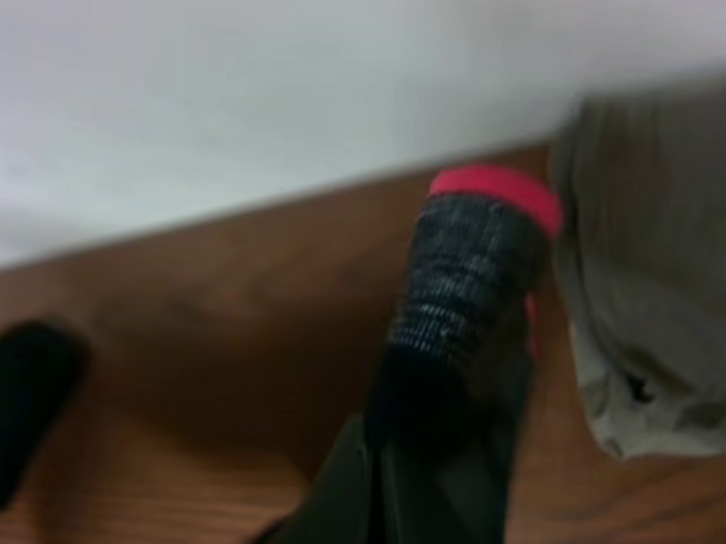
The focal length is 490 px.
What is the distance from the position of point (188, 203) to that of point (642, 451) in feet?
1.598

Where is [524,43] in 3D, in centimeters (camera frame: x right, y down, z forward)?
(12.3, -17.5, 36.9)

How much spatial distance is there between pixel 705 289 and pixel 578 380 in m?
0.112

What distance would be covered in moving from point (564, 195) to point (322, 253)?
0.787ft

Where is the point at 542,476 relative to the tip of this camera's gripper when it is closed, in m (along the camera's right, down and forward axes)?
(0.136, 0.124, 0.278)

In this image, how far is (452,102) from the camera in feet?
1.392

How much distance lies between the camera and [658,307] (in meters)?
0.342

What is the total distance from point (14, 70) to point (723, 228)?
539 millimetres

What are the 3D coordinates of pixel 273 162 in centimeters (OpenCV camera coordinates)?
(-8.9, -10.9, 48.8)

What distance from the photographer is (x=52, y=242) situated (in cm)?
60.9

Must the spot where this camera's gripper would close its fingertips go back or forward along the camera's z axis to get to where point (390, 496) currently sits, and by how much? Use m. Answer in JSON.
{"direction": "back", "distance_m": 0.032}

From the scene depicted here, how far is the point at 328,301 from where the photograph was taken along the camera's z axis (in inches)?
19.15

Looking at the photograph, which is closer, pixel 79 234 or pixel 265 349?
pixel 265 349

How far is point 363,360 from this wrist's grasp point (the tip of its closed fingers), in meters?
0.361

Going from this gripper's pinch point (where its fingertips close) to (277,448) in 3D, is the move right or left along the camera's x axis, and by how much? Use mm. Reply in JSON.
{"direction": "left", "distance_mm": 80}

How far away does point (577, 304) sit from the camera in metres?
0.364

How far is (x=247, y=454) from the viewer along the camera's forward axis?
45.6cm

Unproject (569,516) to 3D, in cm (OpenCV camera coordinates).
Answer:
(15.3, 18.1, 35.8)

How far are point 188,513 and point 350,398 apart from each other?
184 millimetres

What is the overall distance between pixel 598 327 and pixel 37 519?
56.2 cm

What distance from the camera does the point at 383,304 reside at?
468mm

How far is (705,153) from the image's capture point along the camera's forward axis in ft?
1.211

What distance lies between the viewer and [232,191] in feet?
1.745

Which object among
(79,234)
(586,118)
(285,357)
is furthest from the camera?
(79,234)

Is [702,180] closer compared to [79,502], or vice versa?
[702,180]

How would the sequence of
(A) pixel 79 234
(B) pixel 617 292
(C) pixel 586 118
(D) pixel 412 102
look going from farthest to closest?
(A) pixel 79 234
(D) pixel 412 102
(C) pixel 586 118
(B) pixel 617 292

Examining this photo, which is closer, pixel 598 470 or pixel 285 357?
pixel 598 470
